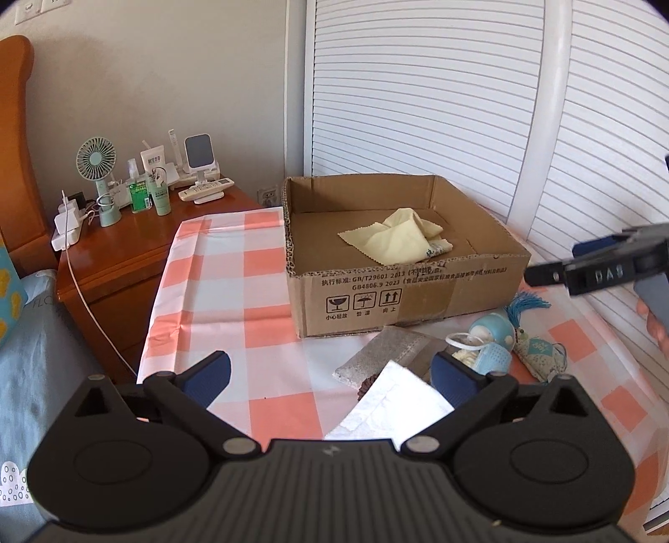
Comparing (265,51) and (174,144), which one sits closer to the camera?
(174,144)

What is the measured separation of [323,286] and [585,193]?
0.467 metres

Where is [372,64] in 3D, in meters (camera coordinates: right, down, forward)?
(0.108, -0.560, 0.660)

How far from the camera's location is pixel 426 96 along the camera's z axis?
1.937 ft

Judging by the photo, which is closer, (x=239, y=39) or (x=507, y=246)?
(x=507, y=246)

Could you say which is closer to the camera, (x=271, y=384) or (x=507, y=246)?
(x=271, y=384)

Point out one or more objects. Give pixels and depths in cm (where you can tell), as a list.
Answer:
- blue plush toy (494,338)
- cardboard box (418,299): 28.9 cm
- blue tassel (525,303): 33.6 cm
- white folded sheet (391,407): 20.1 cm
- crumpled yellow cloth (397,240): 36.7 cm
- small patterned pouch (537,351): 26.0 cm

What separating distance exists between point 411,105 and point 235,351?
65.7cm

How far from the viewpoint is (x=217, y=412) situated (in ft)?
0.756

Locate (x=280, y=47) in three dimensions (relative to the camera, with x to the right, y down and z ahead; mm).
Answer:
(-161, -754, 794)

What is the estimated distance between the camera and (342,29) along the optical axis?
67.2 cm

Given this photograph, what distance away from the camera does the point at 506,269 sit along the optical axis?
0.287m

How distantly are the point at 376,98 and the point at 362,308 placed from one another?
26.00 inches

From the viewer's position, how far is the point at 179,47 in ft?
2.025

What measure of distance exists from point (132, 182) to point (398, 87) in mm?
667

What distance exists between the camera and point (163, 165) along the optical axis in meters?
0.572

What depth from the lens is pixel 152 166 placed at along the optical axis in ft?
1.809

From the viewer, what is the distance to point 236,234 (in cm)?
44.5
